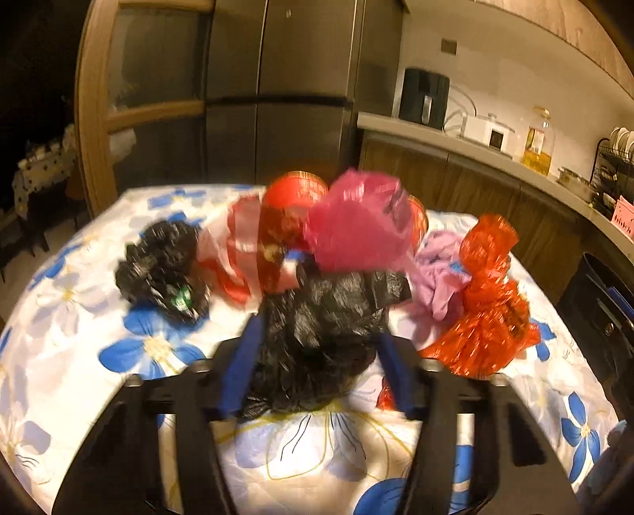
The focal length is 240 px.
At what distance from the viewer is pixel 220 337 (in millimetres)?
155

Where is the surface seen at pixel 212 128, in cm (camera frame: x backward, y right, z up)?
(-94.6, -47.4, 60.5)

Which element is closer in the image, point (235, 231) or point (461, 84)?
point (235, 231)

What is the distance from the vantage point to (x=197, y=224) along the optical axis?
28.2 centimetres

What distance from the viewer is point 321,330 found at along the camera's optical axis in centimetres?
9.7

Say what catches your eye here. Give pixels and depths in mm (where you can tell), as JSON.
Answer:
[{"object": "red crinkled bag", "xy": [487, 301], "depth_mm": 126}, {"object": "lilac cloth-like wad", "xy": [440, 277], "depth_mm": 180}, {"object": "pink bag", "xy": [357, 226], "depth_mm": 117}, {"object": "red-and-white striped bag", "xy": [242, 254], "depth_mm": 170}, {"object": "flowered tablecloth", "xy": [71, 325]}, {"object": "crumpled black bag", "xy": [317, 337], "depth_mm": 96}]

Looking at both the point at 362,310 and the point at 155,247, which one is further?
the point at 155,247

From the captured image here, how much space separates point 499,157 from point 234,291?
86.2cm

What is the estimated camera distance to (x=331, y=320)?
9.8 centimetres

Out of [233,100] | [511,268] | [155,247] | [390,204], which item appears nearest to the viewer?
[390,204]

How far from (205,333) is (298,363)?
0.089 metres

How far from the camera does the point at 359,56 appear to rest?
594mm

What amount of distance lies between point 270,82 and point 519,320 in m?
0.957

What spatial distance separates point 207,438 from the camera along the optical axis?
4.5 cm

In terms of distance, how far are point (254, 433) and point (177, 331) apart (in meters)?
0.090

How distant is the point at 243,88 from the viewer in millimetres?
772

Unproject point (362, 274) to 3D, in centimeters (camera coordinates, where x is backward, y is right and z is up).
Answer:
(-11.1, 2.2, -0.7)

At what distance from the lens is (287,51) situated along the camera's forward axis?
0.622 meters
